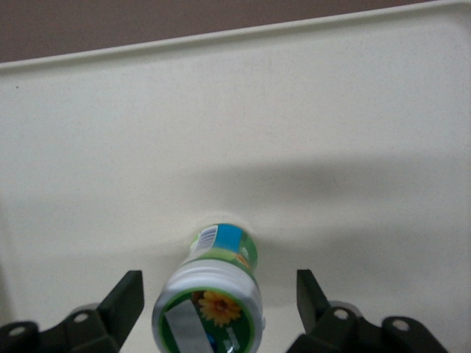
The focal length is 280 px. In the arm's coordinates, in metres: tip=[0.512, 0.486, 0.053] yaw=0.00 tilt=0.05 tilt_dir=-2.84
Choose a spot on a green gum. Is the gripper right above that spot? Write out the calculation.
Green gum: pixel (213, 295)
Going straight down, the gripper lands at: (221, 274)
Offset right in the image ≈ 0.000 m
Offset up in the image ≈ 0.006 m, ignoring height (the point only appears below the landing spot because of the viewpoint)
Image right, in the arm's axes = (cos(yaw), sin(yaw)) = (cos(0.00), sin(0.00)) = (1.000, 0.000)
Image up, in the arm's axes = (-sin(yaw), cos(yaw)) = (0.000, 1.000)
Move = offset right * image right + offset up * image up = 0.000 * (1.000, 0.000) + 0.006 * (0.000, 1.000) = (0.000, 0.006) m
New position = tip + move = (0.512, 0.486) + (0.000, 0.006) = (0.512, 0.492) m
Length of the move = sqrt(0.000^2 + 0.006^2) = 0.006 m
Lined up (within 0.02 m)? 0.006 < 0.02, so yes
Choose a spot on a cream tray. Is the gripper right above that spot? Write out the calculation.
Cream tray: pixel (331, 110)
Going straight down, the gripper lands at: (221, 274)
Offset right in the image ≈ 0.071 m
Offset up in the image ≈ 0.091 m
Image right, in the arm's axes = (cos(yaw), sin(yaw)) = (cos(0.00), sin(0.00)) = (1.000, 0.000)
Image up, in the arm's axes = (-sin(yaw), cos(yaw)) = (0.000, 1.000)
Move = offset right * image right + offset up * image up = 0.071 * (1.000, 0.000) + 0.091 * (0.000, 1.000) = (0.071, 0.091) m
New position = tip + move = (0.512, 0.486) + (0.071, 0.091) = (0.583, 0.577) m
Length of the move = sqrt(0.071^2 + 0.091^2) = 0.115 m
Lined up (within 0.02 m)? 0.115 >= 0.02, so no
